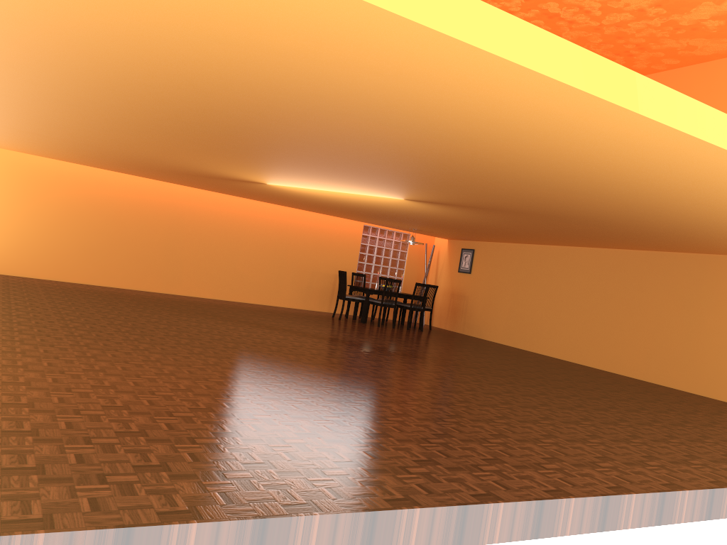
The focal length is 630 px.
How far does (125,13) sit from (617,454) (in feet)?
11.4

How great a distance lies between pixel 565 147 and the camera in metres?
3.59

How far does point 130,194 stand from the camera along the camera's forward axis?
31.8 feet

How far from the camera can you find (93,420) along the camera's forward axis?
110 inches

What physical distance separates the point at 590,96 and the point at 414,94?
0.81m

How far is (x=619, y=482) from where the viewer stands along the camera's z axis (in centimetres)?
314

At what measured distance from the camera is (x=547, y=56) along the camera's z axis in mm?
2480

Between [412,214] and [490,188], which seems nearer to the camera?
[490,188]

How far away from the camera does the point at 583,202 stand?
537 cm

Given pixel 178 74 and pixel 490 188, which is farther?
pixel 490 188

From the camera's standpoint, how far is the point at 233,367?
15.1 feet

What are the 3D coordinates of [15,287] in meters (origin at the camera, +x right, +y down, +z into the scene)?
(-4.17, 0.18, 7.53)

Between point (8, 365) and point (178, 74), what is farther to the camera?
point (8, 365)

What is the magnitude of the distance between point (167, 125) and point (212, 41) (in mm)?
2298

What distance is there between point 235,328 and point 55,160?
437 centimetres

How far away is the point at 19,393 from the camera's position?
303 centimetres

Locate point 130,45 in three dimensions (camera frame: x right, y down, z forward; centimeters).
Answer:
(-109, -106, 295)

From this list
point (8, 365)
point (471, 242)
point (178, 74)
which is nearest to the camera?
point (178, 74)

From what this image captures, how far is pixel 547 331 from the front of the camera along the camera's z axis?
385 inches

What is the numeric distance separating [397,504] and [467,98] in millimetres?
1819

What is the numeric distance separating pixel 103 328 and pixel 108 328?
85 millimetres

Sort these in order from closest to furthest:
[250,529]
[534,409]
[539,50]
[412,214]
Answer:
1. [250,529]
2. [539,50]
3. [534,409]
4. [412,214]

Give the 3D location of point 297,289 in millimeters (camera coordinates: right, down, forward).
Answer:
(-1182, 297, 11207)
